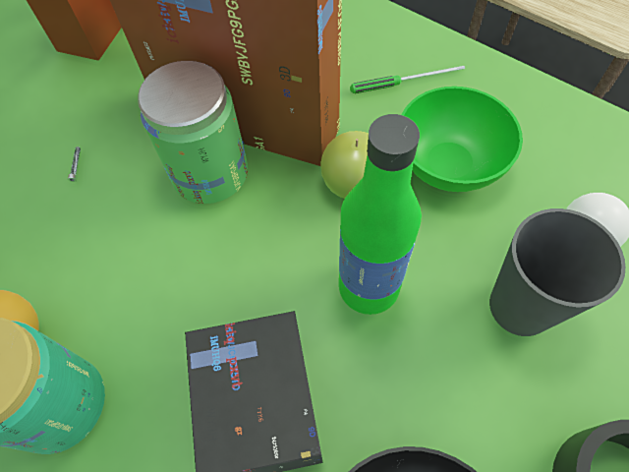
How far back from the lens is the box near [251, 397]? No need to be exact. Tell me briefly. The distance between the lens and the box near [251, 397] is 0.39 metres.
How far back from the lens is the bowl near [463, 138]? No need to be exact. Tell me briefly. The distance between the lens and the bowl near [463, 138] is 0.58 metres.
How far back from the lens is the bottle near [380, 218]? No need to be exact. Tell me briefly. The distance between the lens and the bottle near [380, 218] is 0.35 metres.
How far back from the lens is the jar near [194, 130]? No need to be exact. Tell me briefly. The distance between the lens and the jar near [194, 130] is 0.45 metres.
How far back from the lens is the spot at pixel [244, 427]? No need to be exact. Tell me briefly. The distance between the lens and the spot at pixel [244, 427] is 0.38 metres.
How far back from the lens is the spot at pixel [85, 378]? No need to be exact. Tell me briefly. The distance between the lens and the spot at pixel [85, 378] is 0.43 metres.
